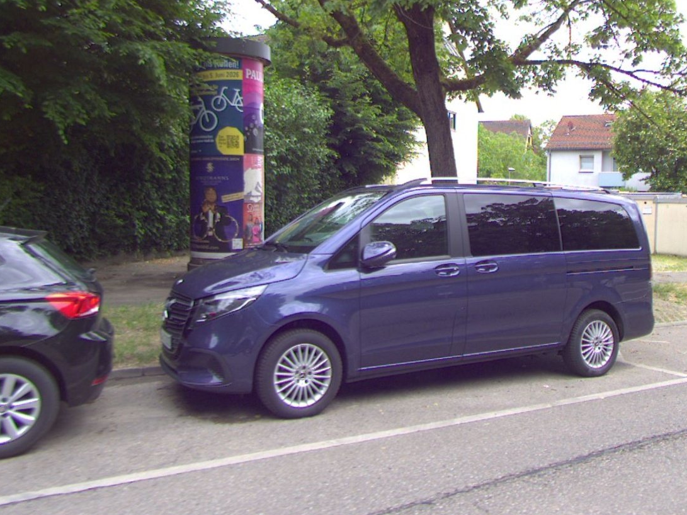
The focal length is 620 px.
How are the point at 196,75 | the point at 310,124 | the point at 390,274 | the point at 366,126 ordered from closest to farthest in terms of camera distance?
1. the point at 390,274
2. the point at 196,75
3. the point at 310,124
4. the point at 366,126

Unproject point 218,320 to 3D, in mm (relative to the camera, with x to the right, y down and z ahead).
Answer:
(-910, 443, 4736)

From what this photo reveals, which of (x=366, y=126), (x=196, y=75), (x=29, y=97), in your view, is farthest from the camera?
(x=366, y=126)

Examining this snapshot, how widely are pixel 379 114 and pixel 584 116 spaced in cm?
4017

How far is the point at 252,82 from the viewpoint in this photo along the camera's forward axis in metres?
11.4

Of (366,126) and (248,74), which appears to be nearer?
(248,74)

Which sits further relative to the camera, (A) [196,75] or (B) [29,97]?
(A) [196,75]

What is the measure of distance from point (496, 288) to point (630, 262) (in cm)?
186

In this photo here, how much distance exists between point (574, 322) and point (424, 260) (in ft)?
6.36

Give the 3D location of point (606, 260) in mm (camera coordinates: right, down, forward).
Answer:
(2768, 35, 6285)

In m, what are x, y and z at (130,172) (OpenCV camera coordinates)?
(-4.39, -1.71, 13.31)

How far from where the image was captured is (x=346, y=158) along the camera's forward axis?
67.5ft

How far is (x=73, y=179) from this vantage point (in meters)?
12.0

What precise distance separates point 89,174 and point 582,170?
44570 millimetres

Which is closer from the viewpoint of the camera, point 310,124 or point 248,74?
point 248,74

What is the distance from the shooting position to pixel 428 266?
5337 millimetres

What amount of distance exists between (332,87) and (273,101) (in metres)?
5.24

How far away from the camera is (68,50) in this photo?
353 inches

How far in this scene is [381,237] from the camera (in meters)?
7.00

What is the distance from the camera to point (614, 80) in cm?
1145

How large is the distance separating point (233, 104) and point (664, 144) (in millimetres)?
32836

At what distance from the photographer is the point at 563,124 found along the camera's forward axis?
5289 centimetres

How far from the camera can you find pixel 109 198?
12.9 metres
